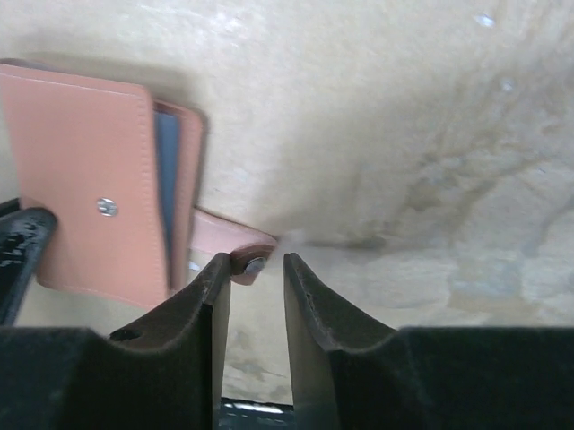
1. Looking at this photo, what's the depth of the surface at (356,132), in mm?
133 millimetres
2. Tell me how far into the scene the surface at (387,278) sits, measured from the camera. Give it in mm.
159 millimetres
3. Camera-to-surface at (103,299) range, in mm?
211 millimetres
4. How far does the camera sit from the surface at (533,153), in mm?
124 millimetres
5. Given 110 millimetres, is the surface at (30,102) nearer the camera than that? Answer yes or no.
no
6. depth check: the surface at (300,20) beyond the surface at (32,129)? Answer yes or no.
no
